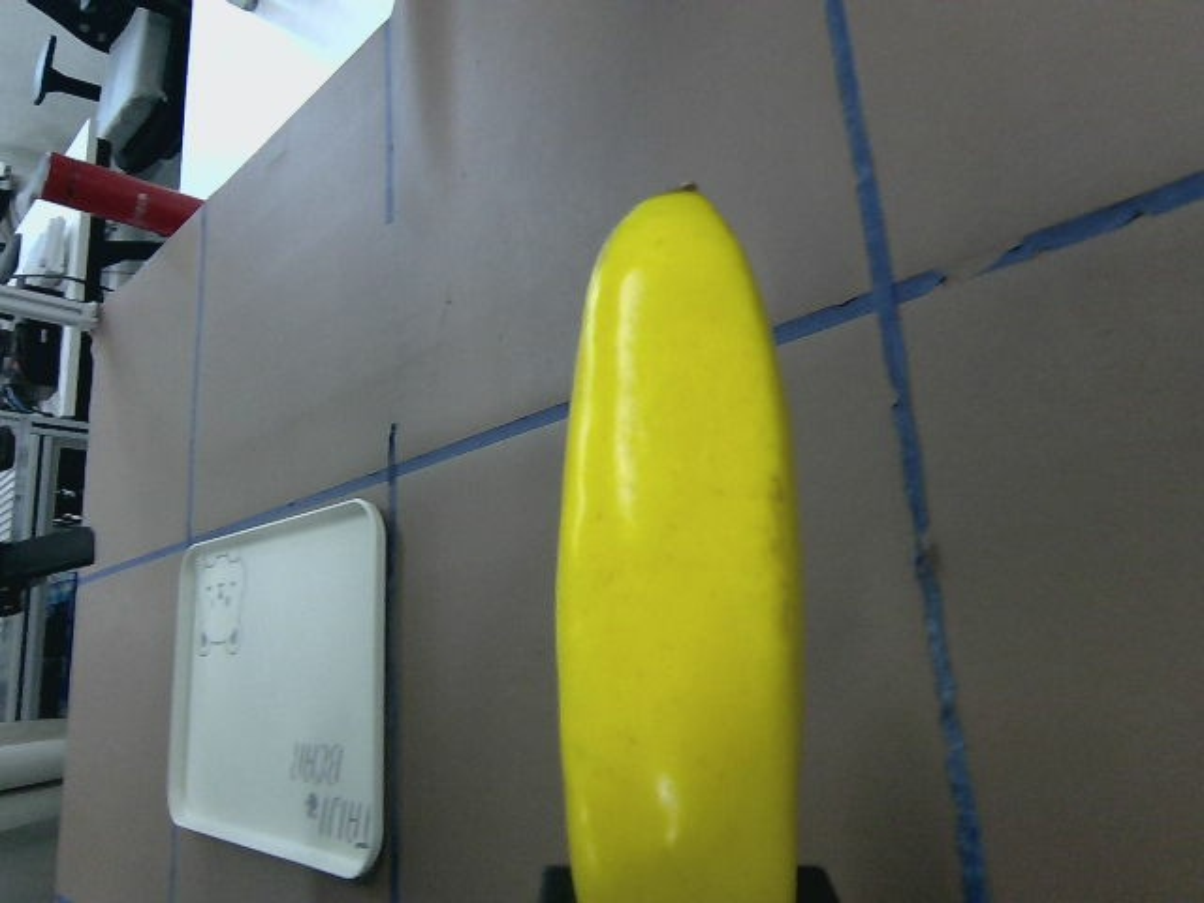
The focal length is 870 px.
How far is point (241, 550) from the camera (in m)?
0.824
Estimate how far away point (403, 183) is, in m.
0.696
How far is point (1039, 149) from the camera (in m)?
0.343
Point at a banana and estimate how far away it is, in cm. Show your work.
Pixel: (680, 601)
Endpoints: (559, 546), (798, 546)
Size in pixels = 798 - 559 = 239 px
Real size ≈ 3.7 cm
Distance = focal length × real size / size in pixels = 870 × 3.7 / 239 = 13.5 cm
